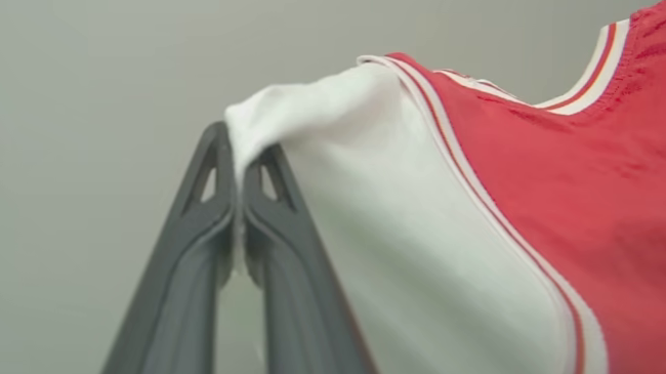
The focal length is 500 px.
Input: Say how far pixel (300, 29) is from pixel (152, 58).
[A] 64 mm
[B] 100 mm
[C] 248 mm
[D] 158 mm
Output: [D] 158 mm
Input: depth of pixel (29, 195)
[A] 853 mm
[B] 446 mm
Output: [B] 446 mm
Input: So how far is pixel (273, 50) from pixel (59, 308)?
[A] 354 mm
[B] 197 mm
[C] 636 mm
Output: [A] 354 mm
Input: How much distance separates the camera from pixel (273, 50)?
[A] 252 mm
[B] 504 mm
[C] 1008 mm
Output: [B] 504 mm
